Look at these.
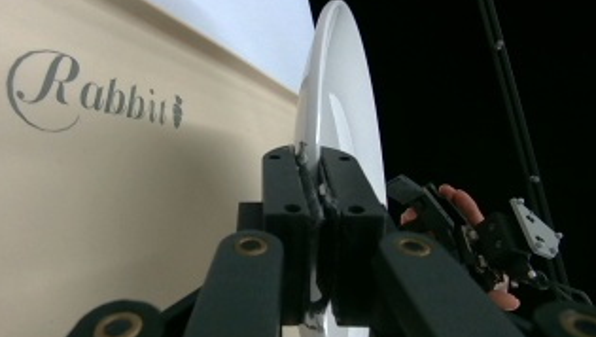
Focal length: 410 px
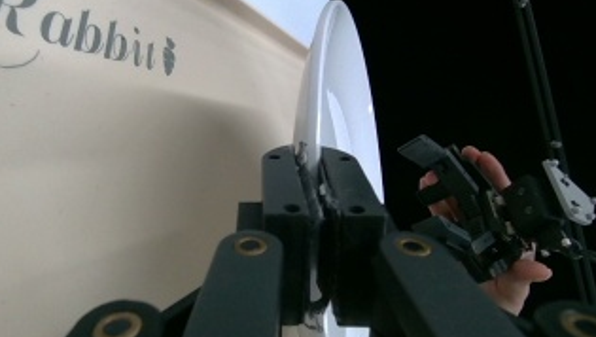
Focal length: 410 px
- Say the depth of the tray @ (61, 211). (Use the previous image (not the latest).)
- 13.7cm
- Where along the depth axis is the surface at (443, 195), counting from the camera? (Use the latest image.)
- 37.8cm
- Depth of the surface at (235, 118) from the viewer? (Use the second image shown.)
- 24.3cm
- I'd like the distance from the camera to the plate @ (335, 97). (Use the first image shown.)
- 23.1cm
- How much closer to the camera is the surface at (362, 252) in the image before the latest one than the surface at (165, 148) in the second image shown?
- 9.2cm
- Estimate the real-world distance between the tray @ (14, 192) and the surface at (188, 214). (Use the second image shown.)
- 8.3cm
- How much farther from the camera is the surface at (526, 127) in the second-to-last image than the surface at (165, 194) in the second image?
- 87.6cm
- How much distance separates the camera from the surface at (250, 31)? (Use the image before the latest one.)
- 36.5cm
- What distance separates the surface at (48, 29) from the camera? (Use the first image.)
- 14.3cm
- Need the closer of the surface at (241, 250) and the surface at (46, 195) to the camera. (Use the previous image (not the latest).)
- the surface at (241, 250)
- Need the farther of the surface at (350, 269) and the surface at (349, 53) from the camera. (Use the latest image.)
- the surface at (349, 53)
